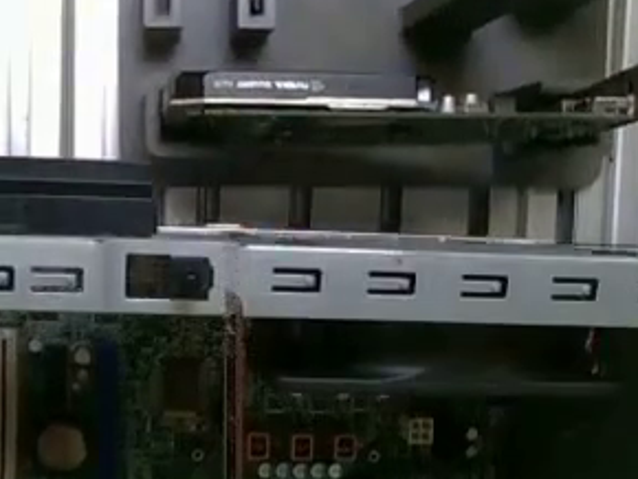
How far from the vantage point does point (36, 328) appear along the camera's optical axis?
0.335 metres

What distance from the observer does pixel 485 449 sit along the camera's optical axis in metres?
0.381

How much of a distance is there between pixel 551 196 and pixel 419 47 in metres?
0.088

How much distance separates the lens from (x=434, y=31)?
1.229 ft

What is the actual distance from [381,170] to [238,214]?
0.064 meters

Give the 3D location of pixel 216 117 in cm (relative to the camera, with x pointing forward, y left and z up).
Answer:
(29.4, 3.5, 4.1)

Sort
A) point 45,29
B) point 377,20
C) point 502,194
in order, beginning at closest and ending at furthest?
point 45,29 < point 377,20 < point 502,194

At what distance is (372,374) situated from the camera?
0.221 meters

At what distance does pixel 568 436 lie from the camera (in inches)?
13.35

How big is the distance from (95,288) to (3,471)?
0.175 meters

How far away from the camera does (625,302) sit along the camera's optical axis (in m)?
0.219

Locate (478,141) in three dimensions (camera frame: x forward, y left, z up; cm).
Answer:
(35.1, -5.9, 3.7)

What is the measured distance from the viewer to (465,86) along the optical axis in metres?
0.383

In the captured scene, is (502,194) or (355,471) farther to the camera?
(502,194)

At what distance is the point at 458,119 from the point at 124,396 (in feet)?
0.546

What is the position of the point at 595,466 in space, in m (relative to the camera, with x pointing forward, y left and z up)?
(0.322, -0.096, -0.081)

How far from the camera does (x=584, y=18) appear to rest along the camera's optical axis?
39.5 centimetres

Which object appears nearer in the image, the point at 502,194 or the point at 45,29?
the point at 45,29

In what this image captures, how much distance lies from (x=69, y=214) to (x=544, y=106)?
0.211 m

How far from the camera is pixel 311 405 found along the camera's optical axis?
362mm

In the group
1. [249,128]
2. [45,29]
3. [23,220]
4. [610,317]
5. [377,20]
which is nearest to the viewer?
[23,220]

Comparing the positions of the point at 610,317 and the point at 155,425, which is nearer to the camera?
the point at 610,317

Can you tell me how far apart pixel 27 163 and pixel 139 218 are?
0.126ft
